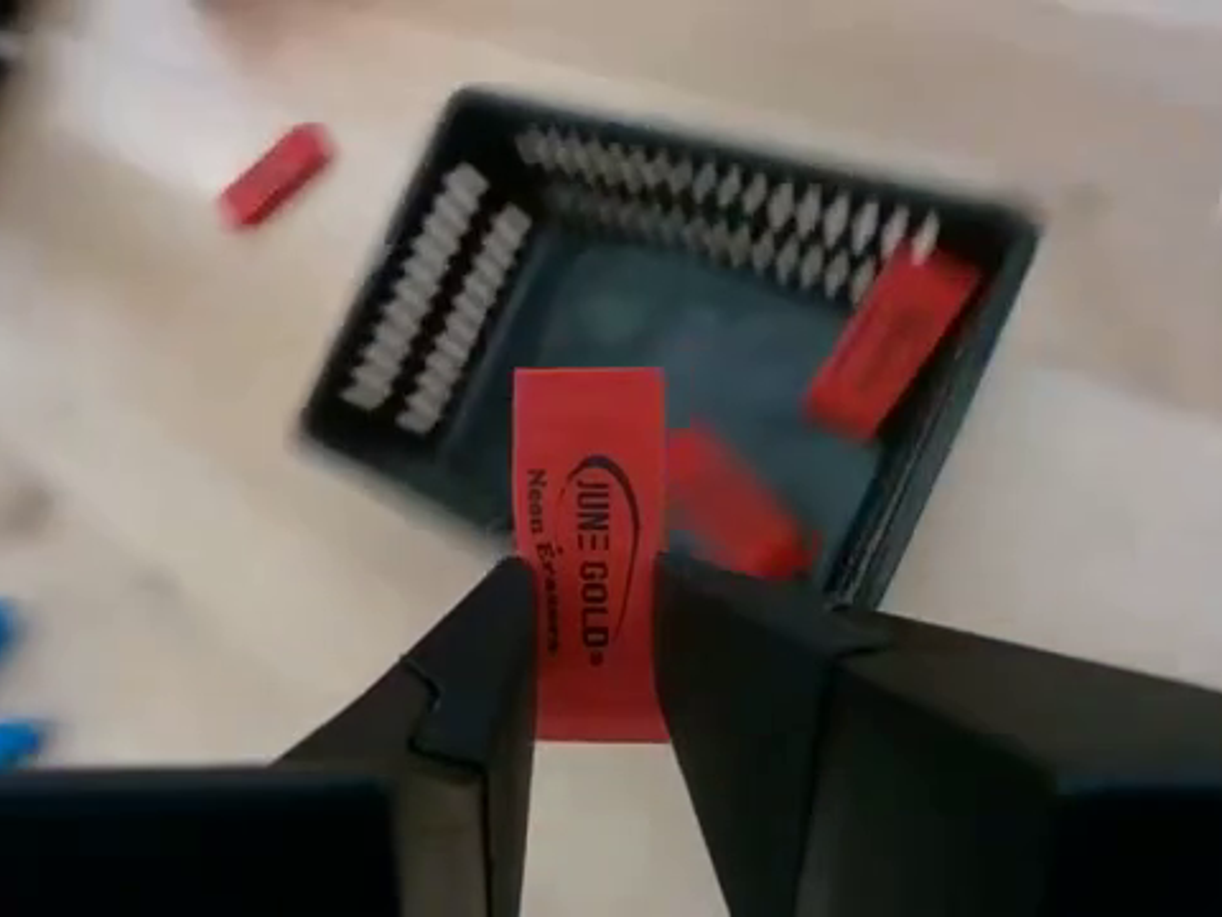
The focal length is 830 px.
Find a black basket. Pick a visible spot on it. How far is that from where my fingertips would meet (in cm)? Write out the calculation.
Where the fingertips would meet: at (603, 597), depth ≈ 10.9 cm
Black basket: at (609, 243), depth ≈ 26.1 cm
Ahead = object depth - fingertip depth = 26.1 - 10.9 = 15.2 cm
Right of the fingertips ≈ 1.7 cm
Down from the fingertips ≈ -8.6 cm
Straight-line distance = √(ahead² + right² + down²) = √(15.2² + 1.7² + (-8.6)²) = 17.5 cm
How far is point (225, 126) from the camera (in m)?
0.35
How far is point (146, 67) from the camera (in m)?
0.39
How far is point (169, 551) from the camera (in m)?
0.32
